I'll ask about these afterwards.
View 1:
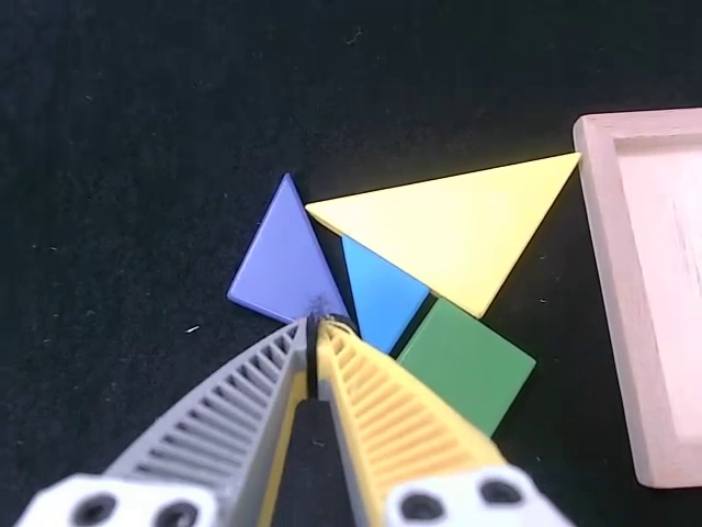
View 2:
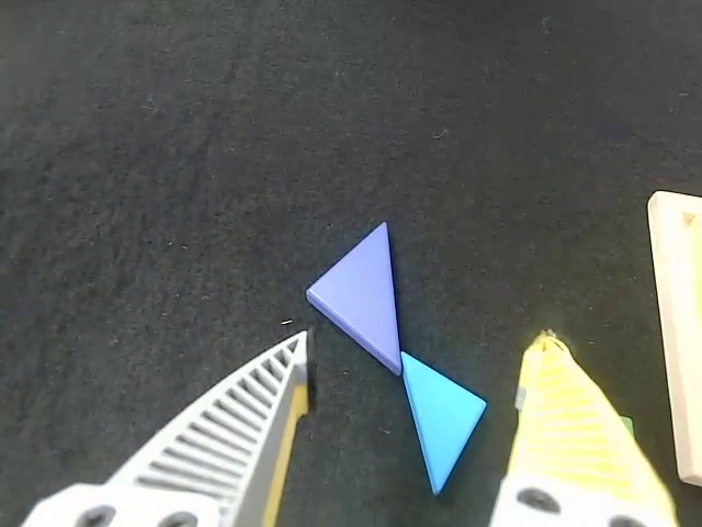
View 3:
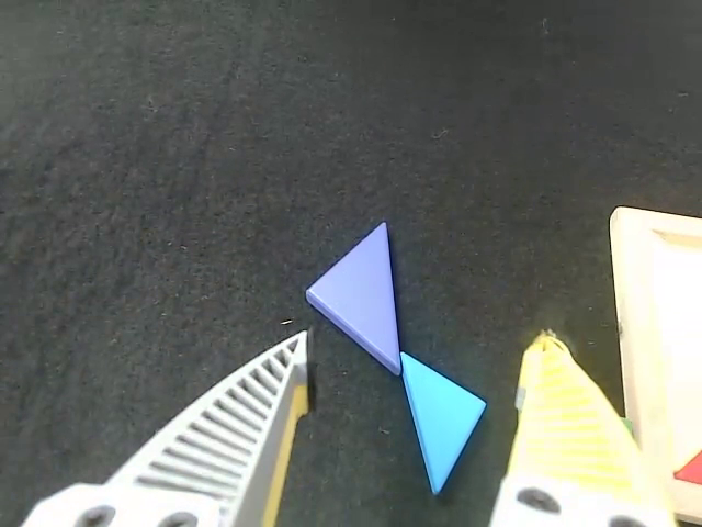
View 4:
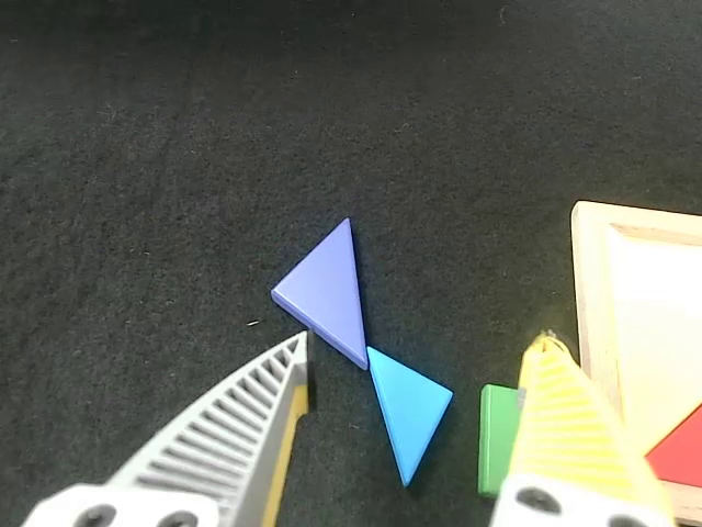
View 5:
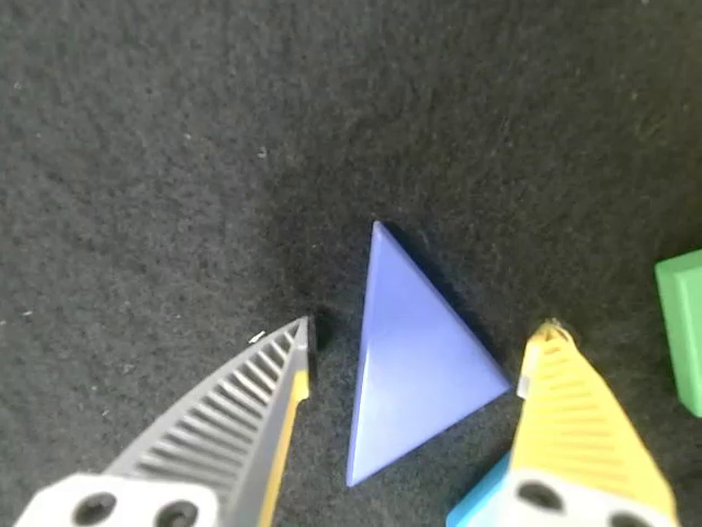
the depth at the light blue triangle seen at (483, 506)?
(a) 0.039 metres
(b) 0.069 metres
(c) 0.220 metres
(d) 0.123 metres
d
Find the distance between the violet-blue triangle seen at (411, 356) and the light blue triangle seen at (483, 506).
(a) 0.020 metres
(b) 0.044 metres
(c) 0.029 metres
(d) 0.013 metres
b
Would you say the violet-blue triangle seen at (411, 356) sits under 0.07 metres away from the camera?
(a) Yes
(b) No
b
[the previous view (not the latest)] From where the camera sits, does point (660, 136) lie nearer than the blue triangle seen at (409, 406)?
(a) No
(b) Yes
a
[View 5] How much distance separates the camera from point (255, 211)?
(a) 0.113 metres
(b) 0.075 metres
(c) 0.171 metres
a
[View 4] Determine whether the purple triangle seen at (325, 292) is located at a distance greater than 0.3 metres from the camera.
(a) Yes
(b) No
b
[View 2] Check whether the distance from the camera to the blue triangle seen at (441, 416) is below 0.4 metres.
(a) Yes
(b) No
a
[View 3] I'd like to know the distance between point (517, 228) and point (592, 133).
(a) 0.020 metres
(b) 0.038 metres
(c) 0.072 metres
c
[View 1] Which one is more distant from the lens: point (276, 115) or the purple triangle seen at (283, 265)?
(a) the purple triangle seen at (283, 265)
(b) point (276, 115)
b
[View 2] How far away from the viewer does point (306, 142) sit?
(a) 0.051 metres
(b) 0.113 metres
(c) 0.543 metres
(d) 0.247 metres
d
